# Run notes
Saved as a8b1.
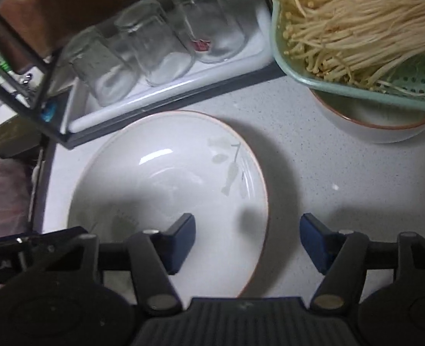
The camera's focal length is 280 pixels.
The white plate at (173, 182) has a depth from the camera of 256 mm.
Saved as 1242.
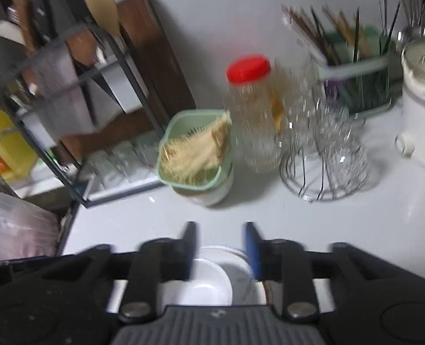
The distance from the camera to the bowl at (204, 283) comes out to 403 mm.
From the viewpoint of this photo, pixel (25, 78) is 463 mm away.
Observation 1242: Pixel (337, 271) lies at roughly 74 mm from the camera.
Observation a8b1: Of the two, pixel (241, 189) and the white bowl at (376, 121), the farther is pixel (241, 189).
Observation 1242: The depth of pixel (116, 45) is 406 mm.
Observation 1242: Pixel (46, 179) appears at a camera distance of 858 mm.
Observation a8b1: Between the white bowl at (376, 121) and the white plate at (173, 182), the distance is 176 mm.
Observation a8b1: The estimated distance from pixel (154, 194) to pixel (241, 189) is 88 mm.
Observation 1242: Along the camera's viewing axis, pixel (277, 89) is 524 mm out.
